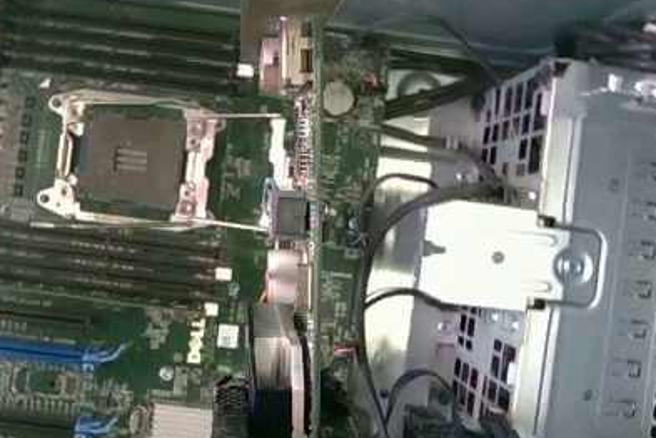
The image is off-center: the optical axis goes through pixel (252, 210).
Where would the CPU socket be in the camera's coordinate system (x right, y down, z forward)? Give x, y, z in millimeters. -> (-69, -33, 381)
